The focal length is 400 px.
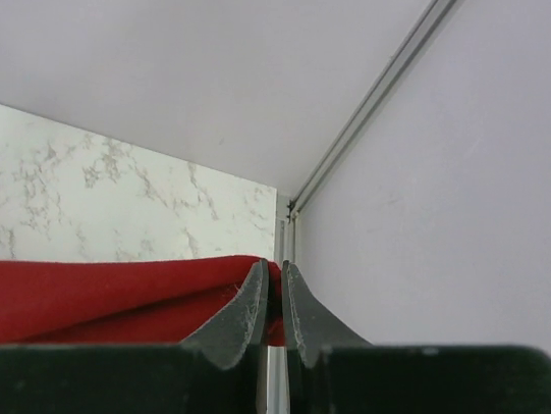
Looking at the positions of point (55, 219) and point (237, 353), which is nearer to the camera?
point (237, 353)

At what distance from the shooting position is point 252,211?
0.840m

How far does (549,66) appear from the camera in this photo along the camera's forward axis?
40.0 cm

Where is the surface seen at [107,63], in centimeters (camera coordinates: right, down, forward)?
(-28.7, -24.4, 68.8)

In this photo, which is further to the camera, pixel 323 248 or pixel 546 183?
pixel 323 248

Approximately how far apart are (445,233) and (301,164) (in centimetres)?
42.8

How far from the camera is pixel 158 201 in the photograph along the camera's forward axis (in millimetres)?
764

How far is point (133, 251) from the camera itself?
68.3 centimetres

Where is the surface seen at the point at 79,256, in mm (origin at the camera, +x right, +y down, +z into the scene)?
(-315, 80, 641)

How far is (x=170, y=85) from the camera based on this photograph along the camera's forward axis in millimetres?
717

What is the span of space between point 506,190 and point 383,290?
217mm

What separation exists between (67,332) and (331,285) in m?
0.576

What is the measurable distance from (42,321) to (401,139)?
0.563m

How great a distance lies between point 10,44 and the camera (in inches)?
26.26

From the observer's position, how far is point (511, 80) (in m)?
0.442

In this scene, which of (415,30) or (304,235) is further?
(304,235)

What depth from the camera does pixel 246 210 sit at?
32.93 inches

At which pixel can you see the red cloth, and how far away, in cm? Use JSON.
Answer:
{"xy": [91, 295], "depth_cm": 15.3}
